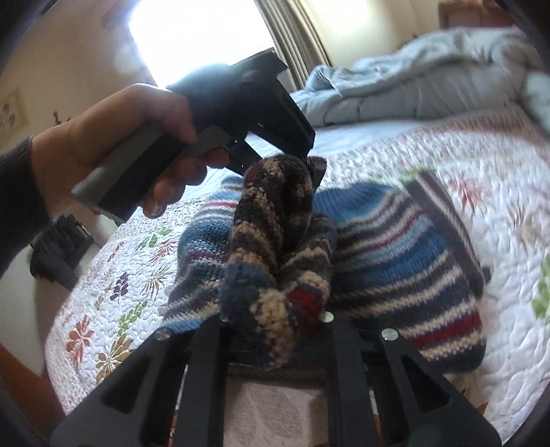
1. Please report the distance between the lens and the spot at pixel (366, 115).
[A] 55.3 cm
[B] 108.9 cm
[A]
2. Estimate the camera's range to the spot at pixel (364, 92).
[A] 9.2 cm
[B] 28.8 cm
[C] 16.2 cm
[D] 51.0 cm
[D]
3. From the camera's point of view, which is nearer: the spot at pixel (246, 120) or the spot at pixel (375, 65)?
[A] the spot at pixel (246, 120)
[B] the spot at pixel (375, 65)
[A]
